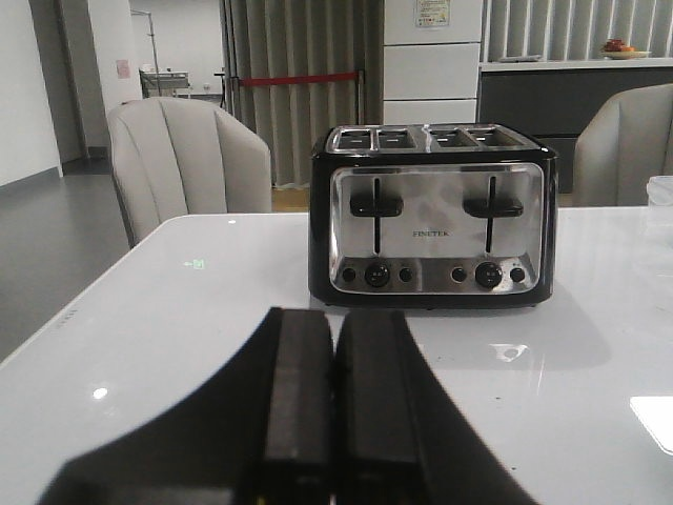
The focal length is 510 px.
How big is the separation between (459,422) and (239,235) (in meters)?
0.77

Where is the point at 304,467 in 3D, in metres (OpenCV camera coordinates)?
(-0.005, 0.033, 0.071)

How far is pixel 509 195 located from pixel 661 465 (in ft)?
0.85

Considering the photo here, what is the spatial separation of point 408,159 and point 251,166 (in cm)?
116.4

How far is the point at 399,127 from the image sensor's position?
699mm

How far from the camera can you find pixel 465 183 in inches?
20.35

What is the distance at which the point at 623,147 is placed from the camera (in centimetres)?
161.9

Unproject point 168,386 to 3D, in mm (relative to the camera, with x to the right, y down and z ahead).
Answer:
(-146, 137, 450)

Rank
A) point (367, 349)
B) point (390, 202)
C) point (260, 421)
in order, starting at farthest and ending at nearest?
point (390, 202) > point (367, 349) > point (260, 421)

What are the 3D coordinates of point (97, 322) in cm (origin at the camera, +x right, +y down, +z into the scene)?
(-26.2, 10.2, 56.8)

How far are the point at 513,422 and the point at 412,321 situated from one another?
0.17m

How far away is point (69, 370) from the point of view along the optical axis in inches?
18.86

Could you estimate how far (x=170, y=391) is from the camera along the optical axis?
17.45 inches

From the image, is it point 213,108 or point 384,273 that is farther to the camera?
point 213,108

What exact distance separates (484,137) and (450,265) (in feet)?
0.65

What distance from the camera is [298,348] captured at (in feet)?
0.33

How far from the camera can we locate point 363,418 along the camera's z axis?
0.08 metres

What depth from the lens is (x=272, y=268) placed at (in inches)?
27.50

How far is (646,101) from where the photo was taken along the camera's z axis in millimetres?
1598

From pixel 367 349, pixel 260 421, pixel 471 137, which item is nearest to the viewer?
pixel 260 421

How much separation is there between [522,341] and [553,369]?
0.05 m

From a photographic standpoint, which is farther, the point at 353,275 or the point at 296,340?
the point at 353,275

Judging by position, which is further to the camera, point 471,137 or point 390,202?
point 471,137
